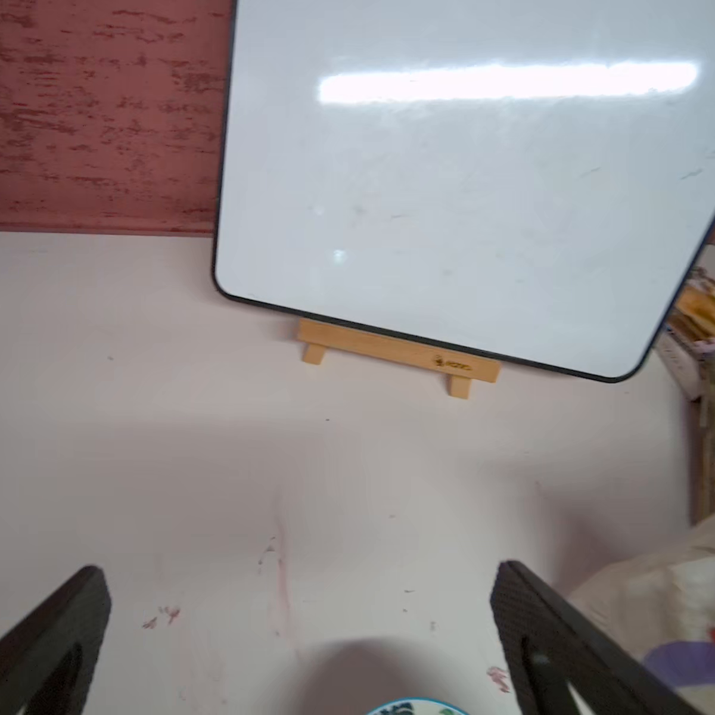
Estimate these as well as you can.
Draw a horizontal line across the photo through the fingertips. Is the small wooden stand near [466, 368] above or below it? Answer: above
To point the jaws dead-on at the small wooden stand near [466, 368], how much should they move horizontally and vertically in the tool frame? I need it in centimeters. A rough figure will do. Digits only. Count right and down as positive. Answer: (15, 9)
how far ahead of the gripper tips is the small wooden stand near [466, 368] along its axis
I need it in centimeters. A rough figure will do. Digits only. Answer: 27
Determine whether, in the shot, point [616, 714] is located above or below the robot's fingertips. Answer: below
